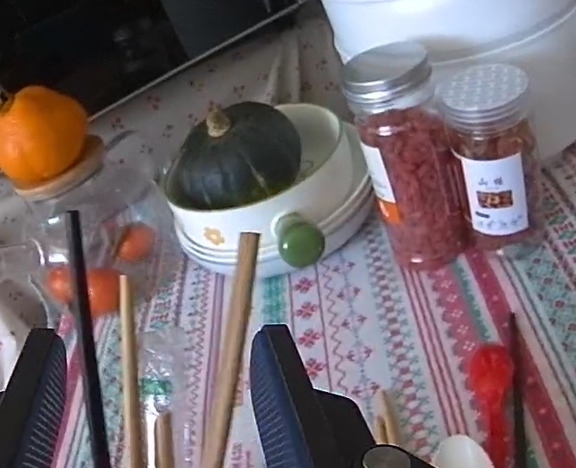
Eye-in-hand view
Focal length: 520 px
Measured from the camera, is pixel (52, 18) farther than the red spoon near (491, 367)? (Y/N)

Y.

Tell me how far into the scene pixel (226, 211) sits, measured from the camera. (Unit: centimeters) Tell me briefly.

Pixel (226, 211) appears at a camera distance of 43.4 cm.

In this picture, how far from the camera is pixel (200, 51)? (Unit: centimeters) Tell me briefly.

The estimated depth of pixel (200, 51) from the camera is 60.3 cm.

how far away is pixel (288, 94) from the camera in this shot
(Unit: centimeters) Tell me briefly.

Pixel (288, 94) sits 68.3 cm from the camera.

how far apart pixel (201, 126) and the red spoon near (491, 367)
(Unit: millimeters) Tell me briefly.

The straight-line distance between pixel (201, 126) and the red spoon near (491, 367) is 290 mm.

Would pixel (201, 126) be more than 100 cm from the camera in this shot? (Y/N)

N.

